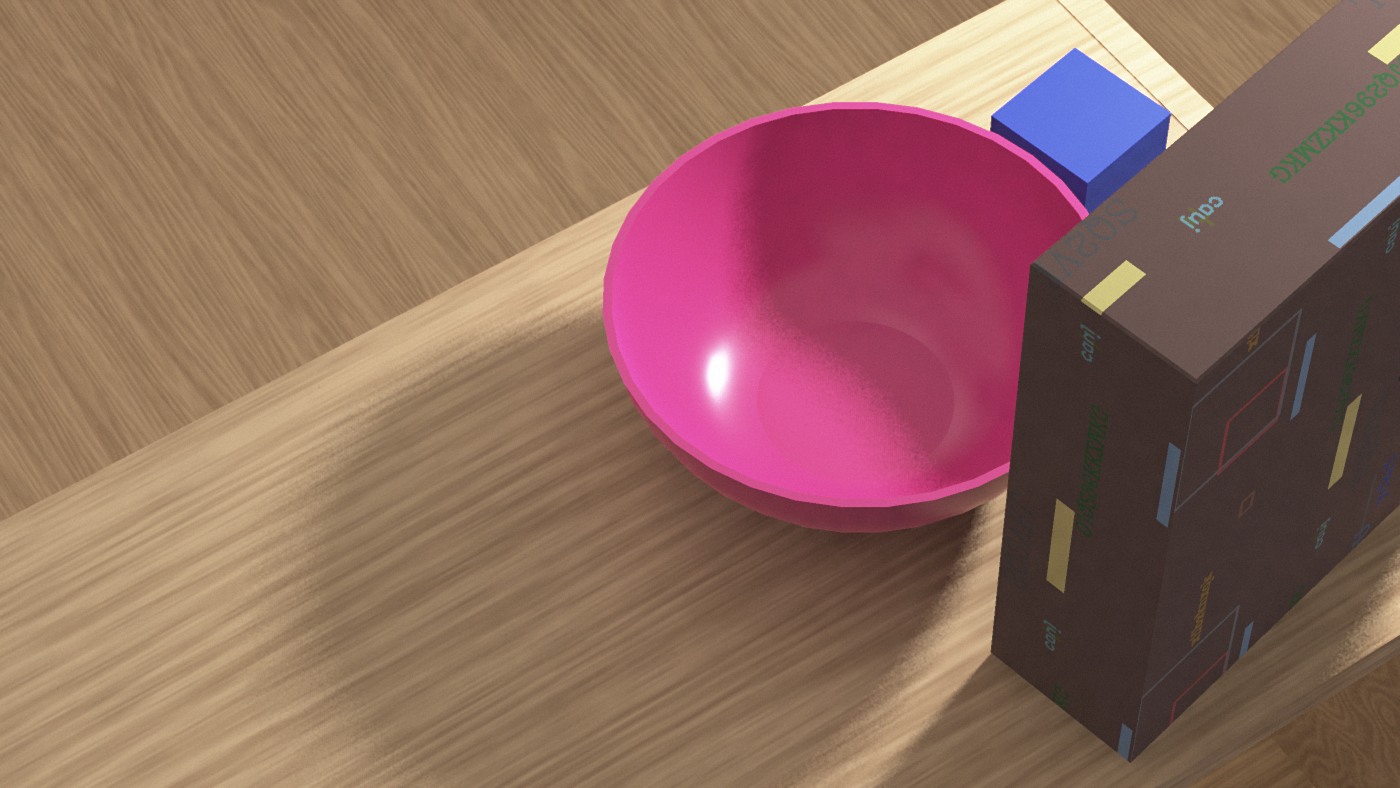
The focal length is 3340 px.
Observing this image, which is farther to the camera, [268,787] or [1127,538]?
[268,787]

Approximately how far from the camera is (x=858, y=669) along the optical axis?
1.04 m

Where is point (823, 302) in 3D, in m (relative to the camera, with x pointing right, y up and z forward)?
(0.041, 0.031, 1.122)

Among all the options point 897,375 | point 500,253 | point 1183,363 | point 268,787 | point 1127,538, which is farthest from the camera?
point 500,253

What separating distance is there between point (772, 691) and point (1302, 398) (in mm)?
200

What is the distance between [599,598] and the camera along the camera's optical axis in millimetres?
1060

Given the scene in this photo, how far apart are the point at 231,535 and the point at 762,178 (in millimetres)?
211

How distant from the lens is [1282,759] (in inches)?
52.76

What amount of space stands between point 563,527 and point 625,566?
2.5 centimetres

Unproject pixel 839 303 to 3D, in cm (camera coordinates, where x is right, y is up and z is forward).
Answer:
(4.7, 3.0, 112.2)

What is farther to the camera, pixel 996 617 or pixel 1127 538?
pixel 996 617

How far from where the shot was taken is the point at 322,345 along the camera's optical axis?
2775 mm

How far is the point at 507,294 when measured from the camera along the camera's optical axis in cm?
113.3

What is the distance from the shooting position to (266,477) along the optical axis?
3.575ft

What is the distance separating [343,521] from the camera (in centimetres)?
107.9

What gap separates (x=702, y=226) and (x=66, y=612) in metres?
0.24

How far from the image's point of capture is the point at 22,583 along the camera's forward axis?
1.07 metres

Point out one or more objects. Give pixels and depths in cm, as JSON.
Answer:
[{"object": "bowl", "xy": [836, 310], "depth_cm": 112.0}]
